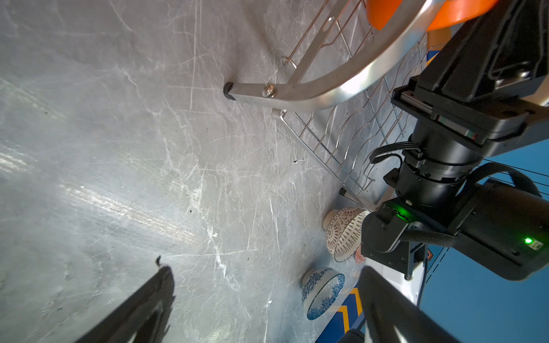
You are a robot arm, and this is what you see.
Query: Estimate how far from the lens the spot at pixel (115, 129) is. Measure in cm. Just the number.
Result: 16.1
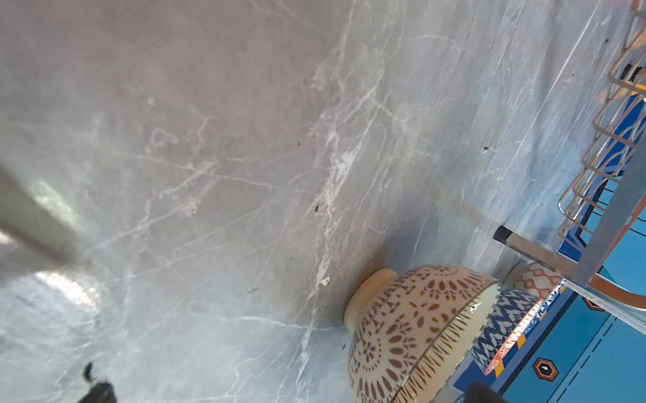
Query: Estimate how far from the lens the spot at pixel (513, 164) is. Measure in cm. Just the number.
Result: 32.7
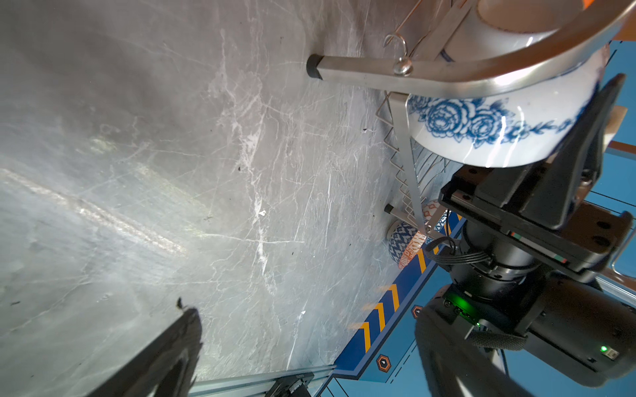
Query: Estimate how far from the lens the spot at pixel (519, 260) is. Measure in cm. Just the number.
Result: 18.3
